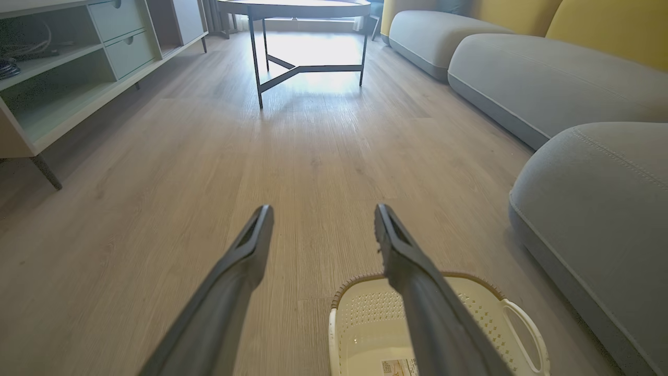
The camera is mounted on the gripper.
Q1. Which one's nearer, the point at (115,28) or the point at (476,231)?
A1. It's the point at (476,231).

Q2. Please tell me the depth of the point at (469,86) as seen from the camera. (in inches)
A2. It's 55.7 inches away.

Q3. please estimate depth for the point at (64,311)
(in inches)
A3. It's 21.1 inches away.

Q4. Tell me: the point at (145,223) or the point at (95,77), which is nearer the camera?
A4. Looks like the point at (145,223).

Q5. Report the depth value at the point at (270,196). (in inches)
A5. Roughly 32.8 inches from the viewpoint.

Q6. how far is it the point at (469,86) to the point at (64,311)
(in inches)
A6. approx 71.6 inches

